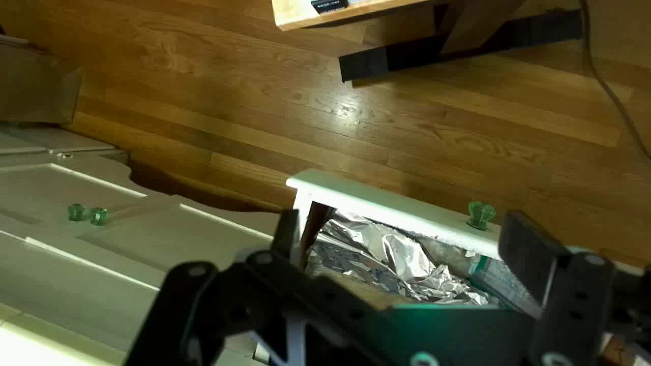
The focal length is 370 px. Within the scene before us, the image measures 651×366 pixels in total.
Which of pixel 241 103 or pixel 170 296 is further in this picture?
pixel 241 103

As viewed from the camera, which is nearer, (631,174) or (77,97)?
(631,174)

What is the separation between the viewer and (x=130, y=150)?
1.341m

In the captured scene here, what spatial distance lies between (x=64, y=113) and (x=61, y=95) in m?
0.063

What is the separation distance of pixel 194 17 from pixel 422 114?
0.806 meters

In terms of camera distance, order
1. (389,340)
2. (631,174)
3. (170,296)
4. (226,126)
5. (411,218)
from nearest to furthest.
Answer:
(389,340)
(170,296)
(411,218)
(631,174)
(226,126)

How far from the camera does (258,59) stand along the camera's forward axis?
1.212m

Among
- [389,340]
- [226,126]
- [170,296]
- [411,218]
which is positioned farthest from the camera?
[226,126]

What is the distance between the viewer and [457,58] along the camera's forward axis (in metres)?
1.034

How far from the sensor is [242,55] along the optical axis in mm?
1220

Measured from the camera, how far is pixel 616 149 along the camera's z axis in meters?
1.022

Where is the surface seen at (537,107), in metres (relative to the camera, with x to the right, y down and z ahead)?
(0.597, -0.219, 1.054)

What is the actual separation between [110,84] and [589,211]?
62.75 inches

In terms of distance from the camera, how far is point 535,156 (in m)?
1.074

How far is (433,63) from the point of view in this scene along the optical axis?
1058mm

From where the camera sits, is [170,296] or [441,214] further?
[441,214]

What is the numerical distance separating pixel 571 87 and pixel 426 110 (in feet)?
1.271

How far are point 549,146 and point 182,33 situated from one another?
1.198 meters

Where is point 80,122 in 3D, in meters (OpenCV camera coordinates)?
(-0.900, -0.228, 1.365)

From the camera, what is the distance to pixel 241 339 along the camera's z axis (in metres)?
0.509

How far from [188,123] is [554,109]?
1.139 metres

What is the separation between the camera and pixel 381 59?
42.30 inches

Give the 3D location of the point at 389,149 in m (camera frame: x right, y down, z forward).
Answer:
(0.199, -0.111, 1.172)
